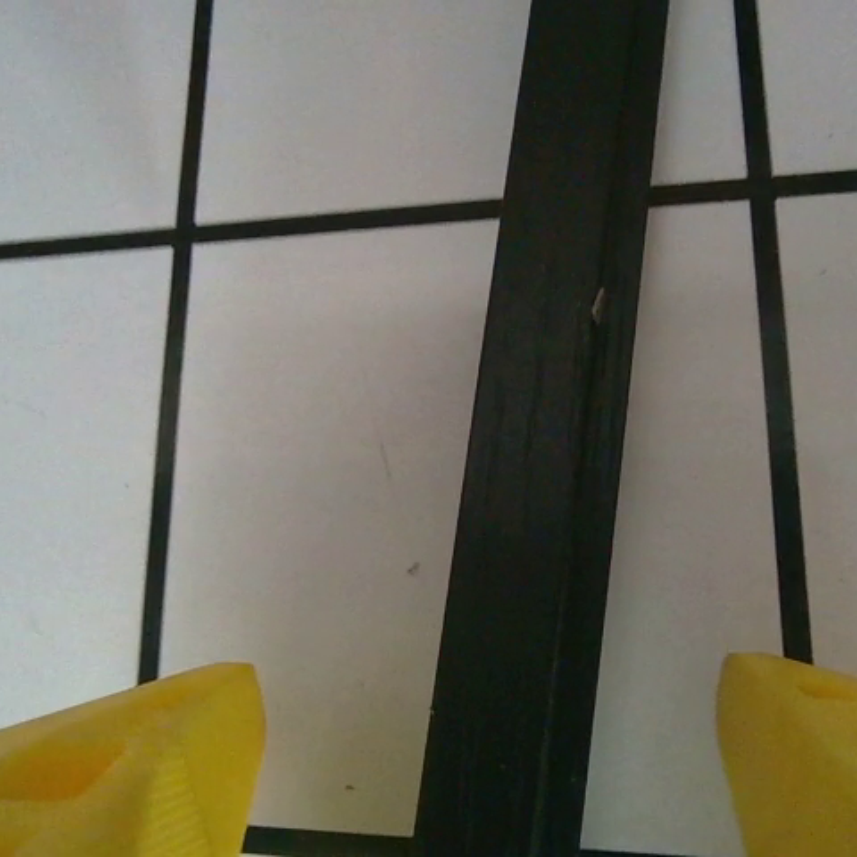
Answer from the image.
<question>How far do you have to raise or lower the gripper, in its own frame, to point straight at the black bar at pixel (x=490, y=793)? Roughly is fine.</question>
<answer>1 cm down.</answer>
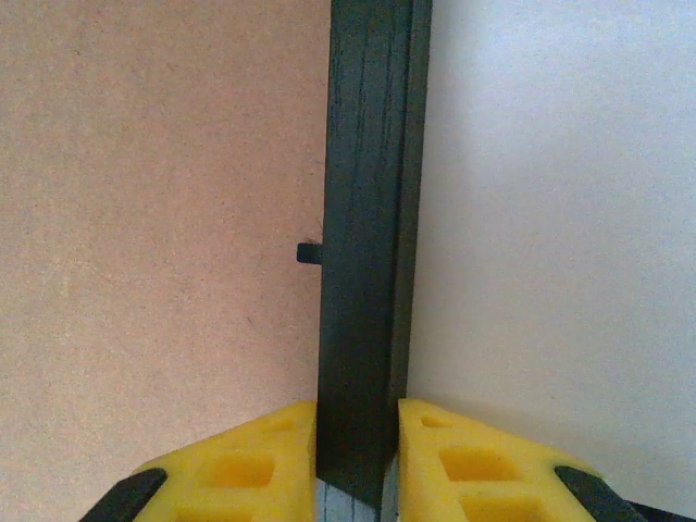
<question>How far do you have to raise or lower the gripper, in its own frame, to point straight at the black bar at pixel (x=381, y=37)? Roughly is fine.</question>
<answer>7 cm up.</answer>
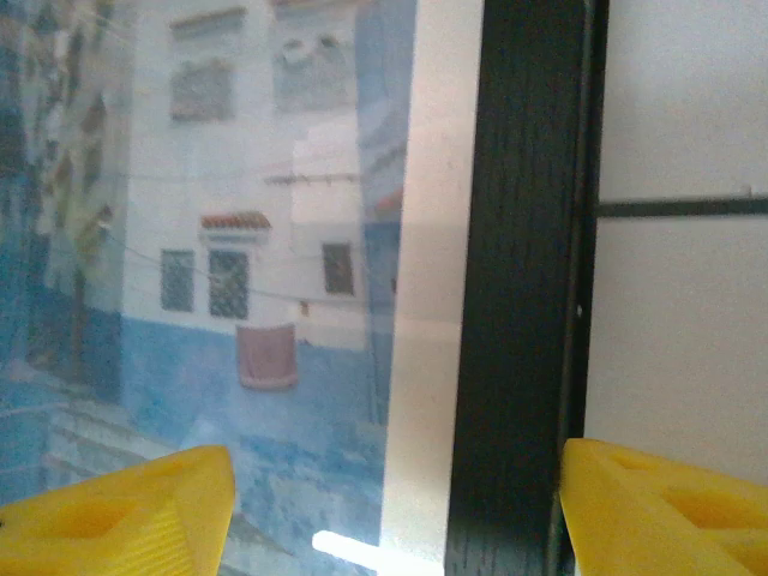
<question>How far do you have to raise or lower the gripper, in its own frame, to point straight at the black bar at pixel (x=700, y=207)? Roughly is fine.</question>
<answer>5 cm up.</answer>
